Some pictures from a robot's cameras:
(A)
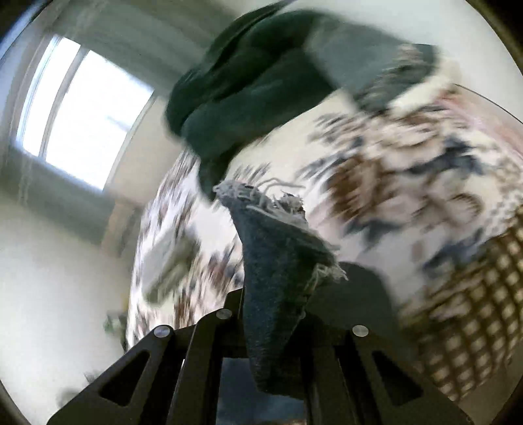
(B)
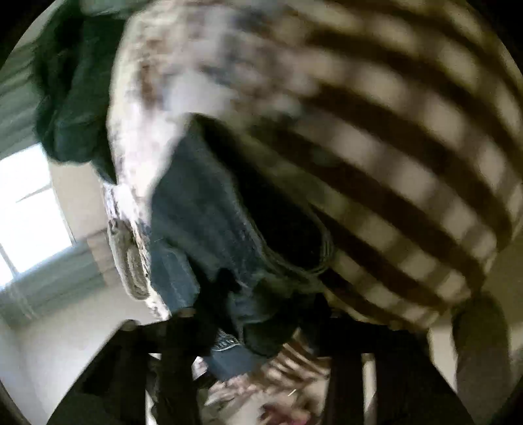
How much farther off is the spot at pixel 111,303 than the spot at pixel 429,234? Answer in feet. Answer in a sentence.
The spot at pixel 111,303 sits 6.0 feet further back.

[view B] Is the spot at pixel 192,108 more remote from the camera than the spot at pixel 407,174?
yes

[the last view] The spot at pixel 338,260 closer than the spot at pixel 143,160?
yes

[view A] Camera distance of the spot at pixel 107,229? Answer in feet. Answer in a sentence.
That's 5.9 feet.

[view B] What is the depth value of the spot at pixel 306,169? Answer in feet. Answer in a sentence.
The depth is 0.4 feet.

